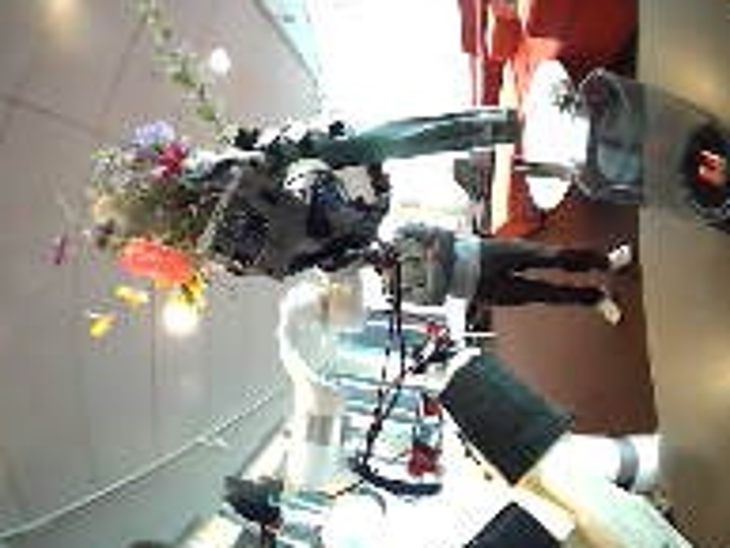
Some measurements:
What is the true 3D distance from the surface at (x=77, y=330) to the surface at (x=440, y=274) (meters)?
approximately 2.03 meters
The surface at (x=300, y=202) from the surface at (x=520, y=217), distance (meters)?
approximately 2.77 meters
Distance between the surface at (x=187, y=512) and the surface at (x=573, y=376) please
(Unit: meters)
approximately 3.35 meters
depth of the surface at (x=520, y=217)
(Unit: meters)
approximately 2.51 meters
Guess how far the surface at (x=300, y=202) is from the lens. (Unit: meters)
approximately 0.22 meters
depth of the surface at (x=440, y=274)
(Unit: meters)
approximately 1.46 meters
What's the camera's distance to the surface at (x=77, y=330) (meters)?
approximately 1.08 meters
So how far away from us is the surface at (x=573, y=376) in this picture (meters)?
approximately 1.73 meters
